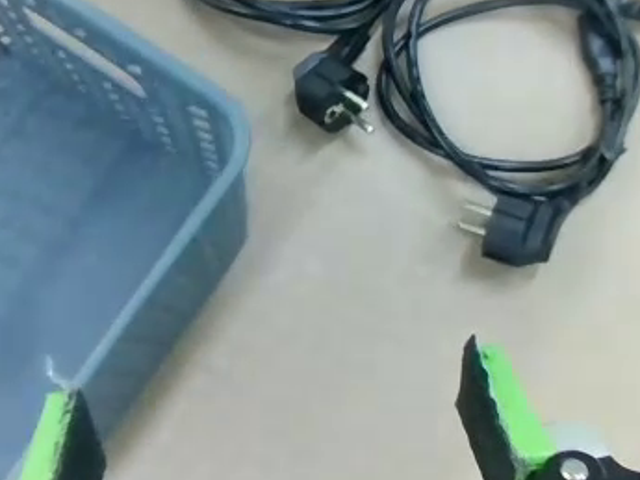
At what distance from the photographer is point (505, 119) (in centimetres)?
37.5

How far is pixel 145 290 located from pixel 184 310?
86 mm

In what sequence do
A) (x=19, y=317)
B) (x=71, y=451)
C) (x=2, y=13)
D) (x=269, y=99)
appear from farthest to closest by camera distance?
(x=269, y=99) > (x=19, y=317) > (x=2, y=13) > (x=71, y=451)

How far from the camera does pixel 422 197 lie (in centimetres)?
36.5

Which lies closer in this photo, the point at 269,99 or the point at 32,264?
the point at 32,264

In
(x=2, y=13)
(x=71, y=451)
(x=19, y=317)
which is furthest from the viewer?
(x=19, y=317)

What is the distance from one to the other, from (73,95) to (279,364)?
19.6 cm

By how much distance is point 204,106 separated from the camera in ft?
0.829

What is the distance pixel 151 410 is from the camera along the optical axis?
0.340 m

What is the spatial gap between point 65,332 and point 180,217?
0.291 ft

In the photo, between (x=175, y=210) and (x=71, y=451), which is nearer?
(x=71, y=451)

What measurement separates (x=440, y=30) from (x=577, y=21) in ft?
0.299

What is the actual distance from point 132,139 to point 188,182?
4.2cm

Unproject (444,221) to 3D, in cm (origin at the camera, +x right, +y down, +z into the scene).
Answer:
(6.8, -1.0, 36.2)

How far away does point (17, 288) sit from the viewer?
13.68 inches

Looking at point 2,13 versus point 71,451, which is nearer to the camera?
point 71,451

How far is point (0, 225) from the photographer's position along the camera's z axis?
13.96 inches

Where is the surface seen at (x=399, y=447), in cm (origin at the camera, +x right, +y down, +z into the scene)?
(4.2, 10.8, 33.7)

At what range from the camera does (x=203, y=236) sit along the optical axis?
0.823 feet

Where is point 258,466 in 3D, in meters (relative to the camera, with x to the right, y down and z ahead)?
(-0.031, 0.117, 0.334)

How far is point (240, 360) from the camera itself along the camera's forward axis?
346mm

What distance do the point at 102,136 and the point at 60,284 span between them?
0.088 meters

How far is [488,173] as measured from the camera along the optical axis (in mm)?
367
